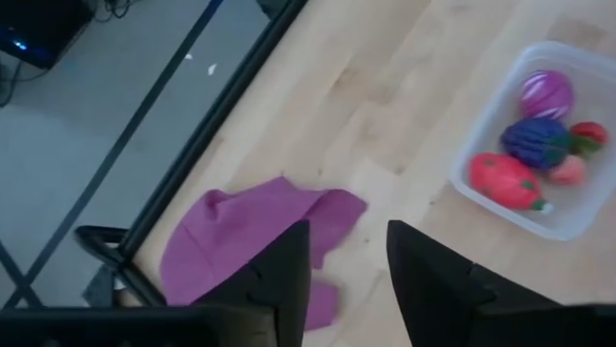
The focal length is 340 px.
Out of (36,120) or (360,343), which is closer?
(360,343)

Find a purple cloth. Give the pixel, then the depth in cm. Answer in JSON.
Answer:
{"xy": [254, 241], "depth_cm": 40.6}

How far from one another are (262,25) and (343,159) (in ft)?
4.469

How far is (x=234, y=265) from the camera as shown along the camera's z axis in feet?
1.321

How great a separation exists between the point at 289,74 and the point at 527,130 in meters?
0.301

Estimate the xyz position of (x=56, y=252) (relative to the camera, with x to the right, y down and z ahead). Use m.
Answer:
(-1.267, 0.401, 1.737)

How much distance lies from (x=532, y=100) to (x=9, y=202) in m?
2.505

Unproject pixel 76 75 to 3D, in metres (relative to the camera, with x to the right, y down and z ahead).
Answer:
(-1.336, -0.567, 2.004)

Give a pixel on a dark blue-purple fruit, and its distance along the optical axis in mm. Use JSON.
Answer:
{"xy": [538, 141], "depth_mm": 310}

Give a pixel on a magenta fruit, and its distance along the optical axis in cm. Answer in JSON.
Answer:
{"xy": [545, 94], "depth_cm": 31.8}

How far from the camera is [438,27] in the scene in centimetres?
41.8

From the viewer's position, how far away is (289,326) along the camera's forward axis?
0.230 feet

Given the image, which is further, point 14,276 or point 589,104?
point 14,276

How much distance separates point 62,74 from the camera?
204.9 cm

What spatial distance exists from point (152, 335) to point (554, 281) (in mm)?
394

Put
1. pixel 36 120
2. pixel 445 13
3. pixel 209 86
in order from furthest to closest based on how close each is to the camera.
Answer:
pixel 36 120 > pixel 209 86 > pixel 445 13

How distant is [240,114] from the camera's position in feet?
1.610

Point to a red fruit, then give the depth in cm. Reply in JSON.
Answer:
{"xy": [504, 180], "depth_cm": 31.4}

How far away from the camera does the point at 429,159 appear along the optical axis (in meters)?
0.387

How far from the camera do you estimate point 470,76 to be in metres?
0.392

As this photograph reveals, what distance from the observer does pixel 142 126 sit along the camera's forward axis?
1.721 meters
